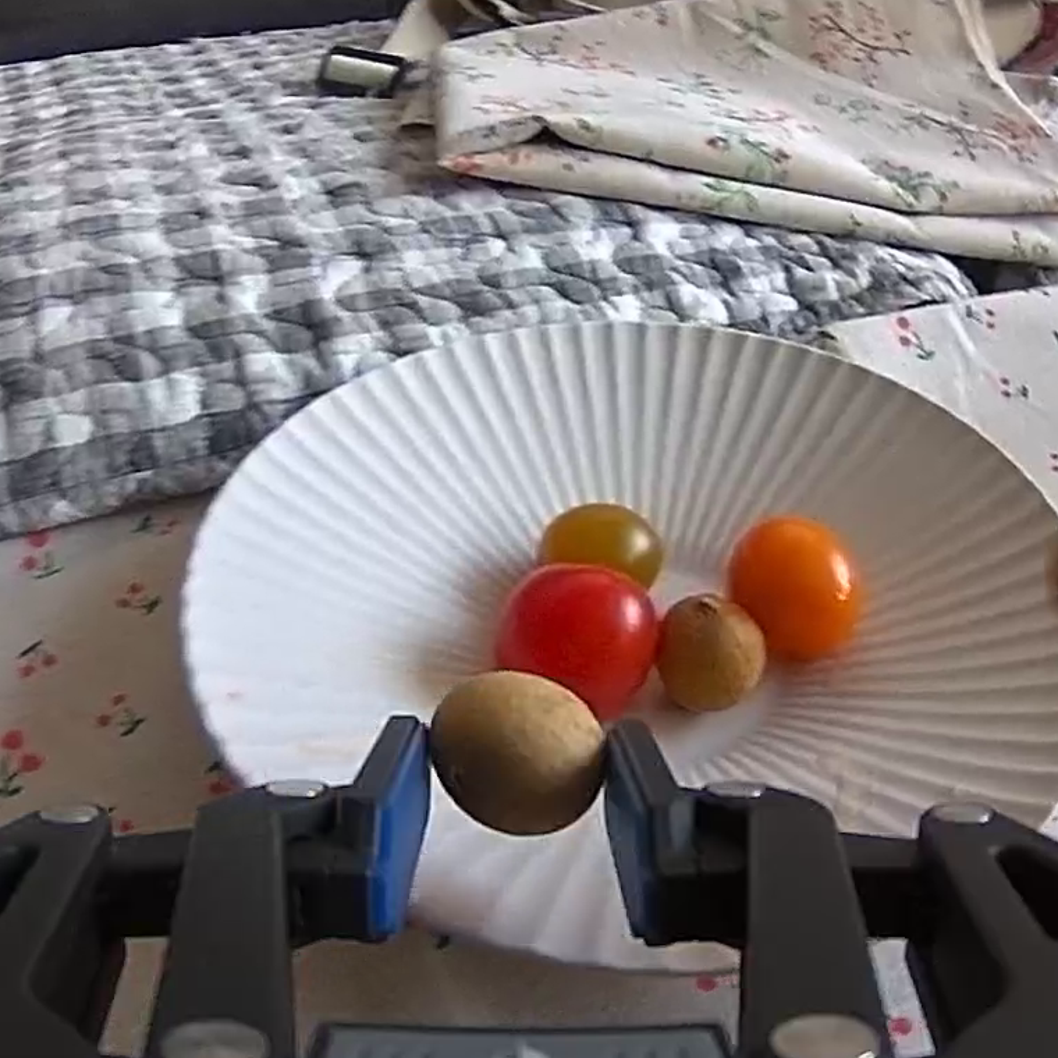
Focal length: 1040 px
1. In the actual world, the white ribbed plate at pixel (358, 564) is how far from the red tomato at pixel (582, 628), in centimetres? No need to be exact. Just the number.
6
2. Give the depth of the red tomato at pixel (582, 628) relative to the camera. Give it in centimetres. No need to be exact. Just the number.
23
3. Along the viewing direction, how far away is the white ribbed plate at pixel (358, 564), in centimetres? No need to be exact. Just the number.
26
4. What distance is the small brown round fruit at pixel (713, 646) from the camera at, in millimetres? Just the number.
231
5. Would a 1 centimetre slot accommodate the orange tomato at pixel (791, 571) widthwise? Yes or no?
no
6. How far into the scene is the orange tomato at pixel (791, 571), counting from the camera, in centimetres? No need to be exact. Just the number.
24
